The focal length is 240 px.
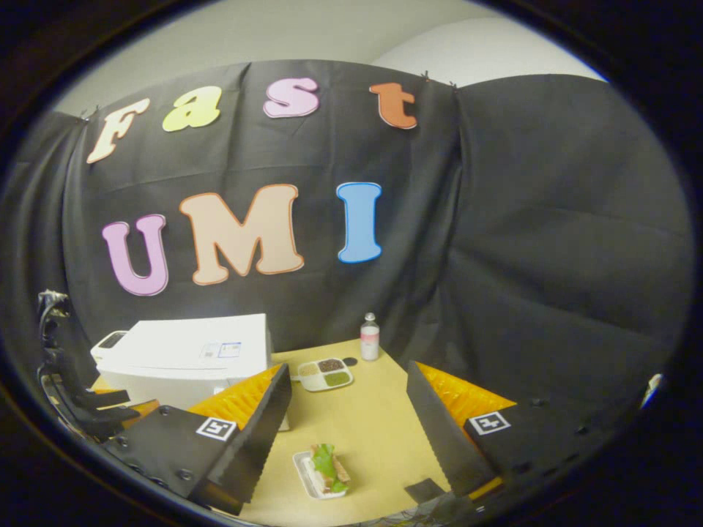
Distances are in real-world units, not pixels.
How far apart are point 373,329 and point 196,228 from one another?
0.659 metres

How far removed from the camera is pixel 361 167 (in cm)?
72.9

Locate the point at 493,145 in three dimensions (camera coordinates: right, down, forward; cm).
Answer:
(53.7, -50.9, 66.4)

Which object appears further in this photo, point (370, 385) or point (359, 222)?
point (359, 222)

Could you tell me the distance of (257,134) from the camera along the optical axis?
1.950 feet

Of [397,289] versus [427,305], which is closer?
[397,289]

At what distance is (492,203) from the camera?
74.0 centimetres

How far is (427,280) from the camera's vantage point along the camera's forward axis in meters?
0.965

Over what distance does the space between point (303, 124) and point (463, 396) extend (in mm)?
824

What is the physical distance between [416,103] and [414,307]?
0.987 m

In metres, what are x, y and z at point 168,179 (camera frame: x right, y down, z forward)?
(-0.564, -0.307, 0.527)

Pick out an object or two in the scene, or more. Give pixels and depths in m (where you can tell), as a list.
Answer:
- clear bottle (370, 337)
- microwave (191, 355): 0.380 m
- small white tray (307, 473)

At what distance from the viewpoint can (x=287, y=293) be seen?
757 mm

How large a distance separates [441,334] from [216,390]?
0.989 meters

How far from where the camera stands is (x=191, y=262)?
0.614 meters

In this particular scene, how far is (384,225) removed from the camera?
0.817 metres

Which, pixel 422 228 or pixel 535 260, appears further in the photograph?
pixel 422 228

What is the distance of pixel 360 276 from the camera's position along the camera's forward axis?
84.8 centimetres
